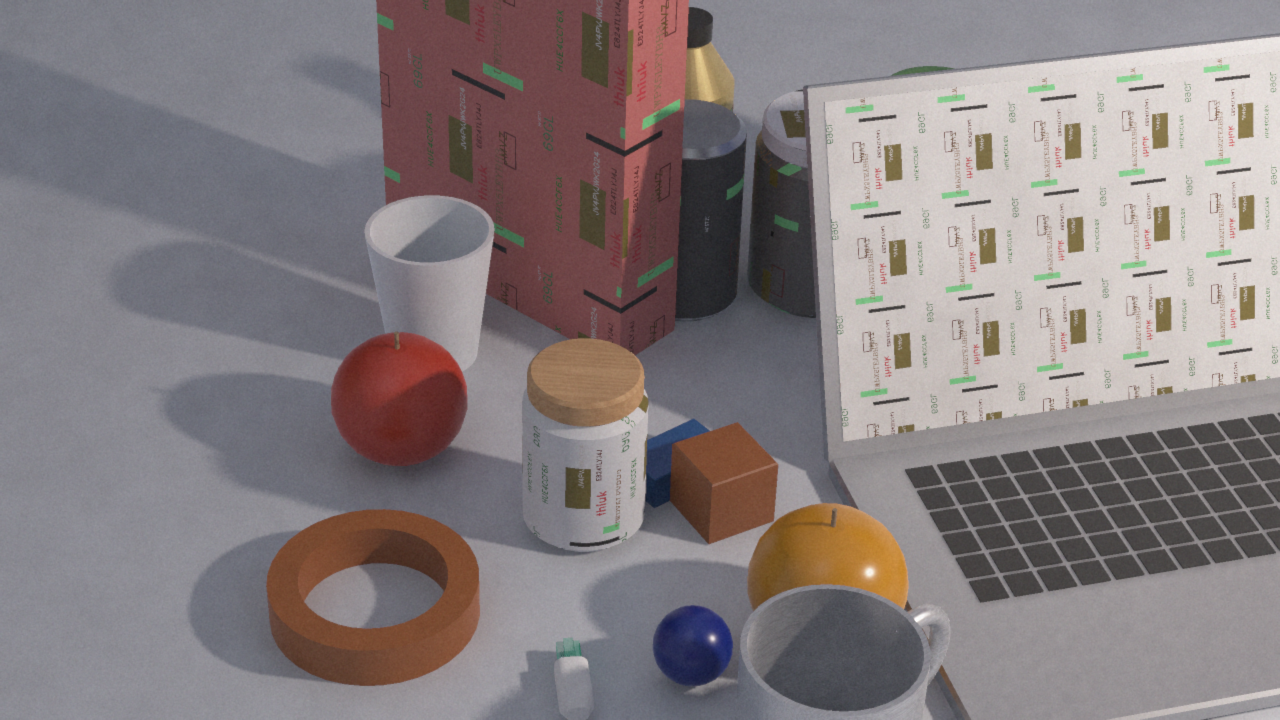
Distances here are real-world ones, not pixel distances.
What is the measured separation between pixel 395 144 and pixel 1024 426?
0.421 m

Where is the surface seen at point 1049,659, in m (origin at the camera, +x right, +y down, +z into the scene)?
(0.204, 0.149, 1.122)

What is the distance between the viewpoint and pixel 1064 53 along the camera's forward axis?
5.462ft

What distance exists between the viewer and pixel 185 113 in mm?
1560

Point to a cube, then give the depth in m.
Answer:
[723,482], 1.183 m

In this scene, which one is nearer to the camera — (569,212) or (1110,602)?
(1110,602)

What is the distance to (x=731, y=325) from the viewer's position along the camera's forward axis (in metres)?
1.370

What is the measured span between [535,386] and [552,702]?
161 millimetres

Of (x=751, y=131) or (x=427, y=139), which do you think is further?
(x=751, y=131)

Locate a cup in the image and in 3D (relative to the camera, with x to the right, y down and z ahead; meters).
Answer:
(432, 287), at (-0.117, -0.041, 1.270)

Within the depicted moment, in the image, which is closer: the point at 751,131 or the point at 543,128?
the point at 543,128

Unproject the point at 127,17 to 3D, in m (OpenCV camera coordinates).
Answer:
(-0.381, -0.255, 1.672)

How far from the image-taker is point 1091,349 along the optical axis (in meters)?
1.272

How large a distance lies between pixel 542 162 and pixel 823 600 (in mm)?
359

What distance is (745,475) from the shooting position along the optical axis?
118.8 cm

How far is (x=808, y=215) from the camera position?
4.362 ft

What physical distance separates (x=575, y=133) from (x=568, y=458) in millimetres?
211

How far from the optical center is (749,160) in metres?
1.529

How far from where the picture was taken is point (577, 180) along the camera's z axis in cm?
128.4
